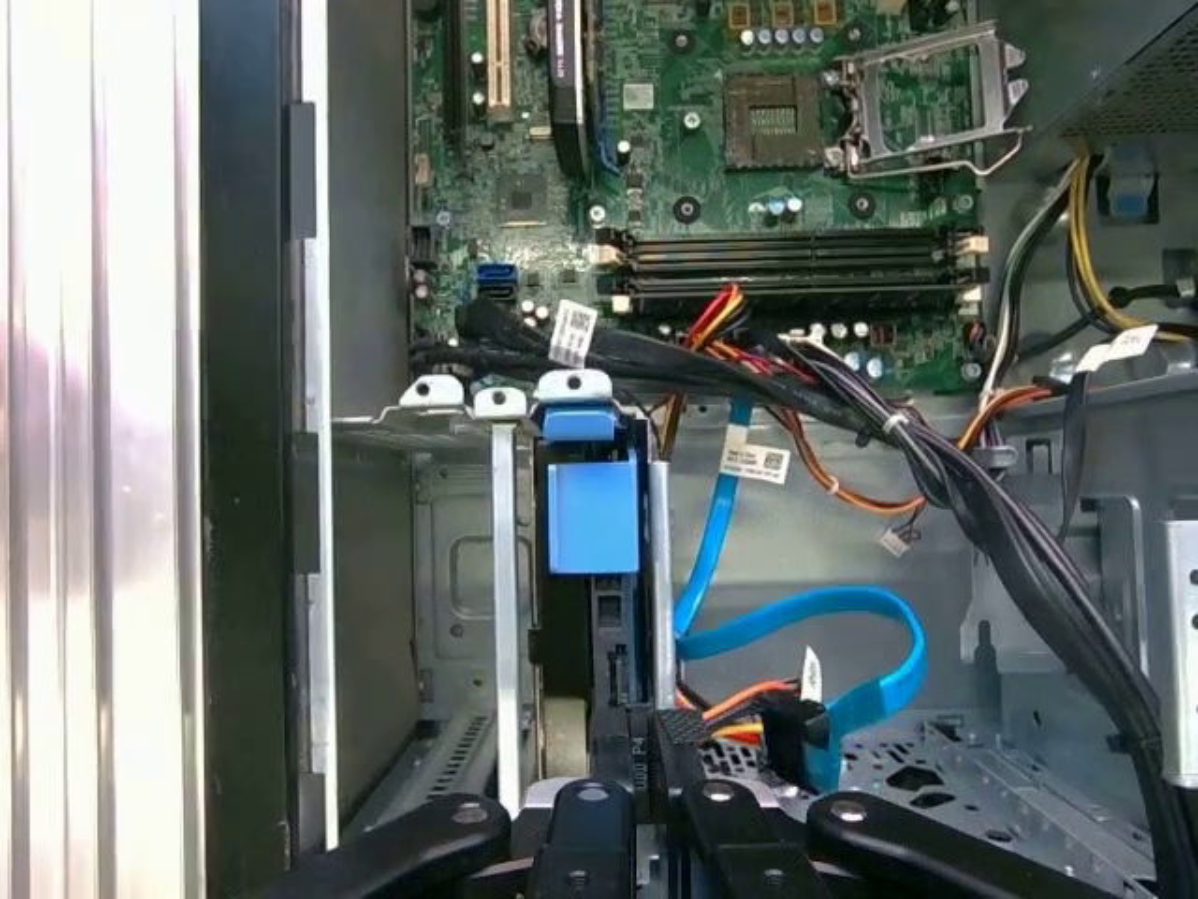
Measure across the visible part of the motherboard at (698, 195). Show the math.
True span ≈ 24.5 cm
Endpoints: (412, 195), (978, 195)
Span in the image = 978 − 412 = 566 px
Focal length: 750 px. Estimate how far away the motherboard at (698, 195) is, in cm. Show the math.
Distance from the camera = focal length × true span / span in the image = 750 × 24.5 / 566 = 32.5 cm
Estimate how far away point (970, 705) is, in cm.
32.5
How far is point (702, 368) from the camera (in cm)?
24.6
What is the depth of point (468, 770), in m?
0.252
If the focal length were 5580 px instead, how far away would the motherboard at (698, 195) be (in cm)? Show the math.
Distance from the camera = focal length × true span / span in the image = 5580 × 24.5 / 566 = 241.5 cm
